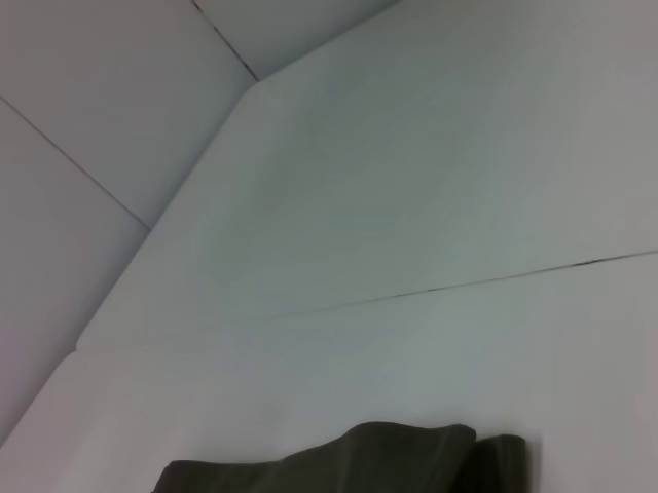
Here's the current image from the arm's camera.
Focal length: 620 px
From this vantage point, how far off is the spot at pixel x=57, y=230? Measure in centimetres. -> 88.6 centimetres.
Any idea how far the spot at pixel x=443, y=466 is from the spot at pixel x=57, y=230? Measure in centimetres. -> 72.7 centimetres.
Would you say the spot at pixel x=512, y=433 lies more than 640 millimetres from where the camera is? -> Nope.
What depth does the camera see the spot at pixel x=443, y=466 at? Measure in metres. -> 0.333 metres.
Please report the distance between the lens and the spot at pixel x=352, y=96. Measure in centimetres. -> 81.2 centimetres.
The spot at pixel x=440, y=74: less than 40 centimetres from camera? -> Nope.
